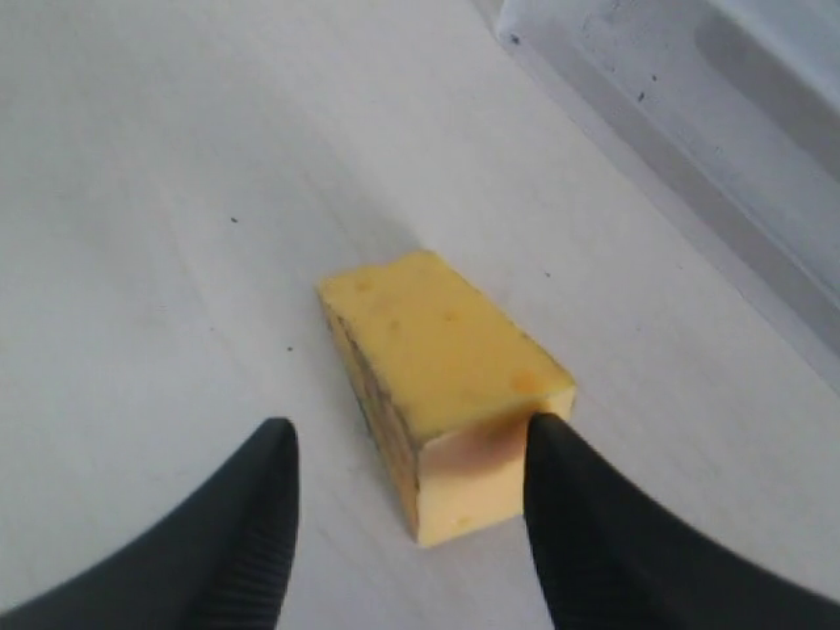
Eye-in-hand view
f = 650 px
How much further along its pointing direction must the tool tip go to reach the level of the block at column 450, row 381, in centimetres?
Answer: Roughly 0.6 centimetres.
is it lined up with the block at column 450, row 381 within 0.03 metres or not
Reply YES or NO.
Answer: YES.
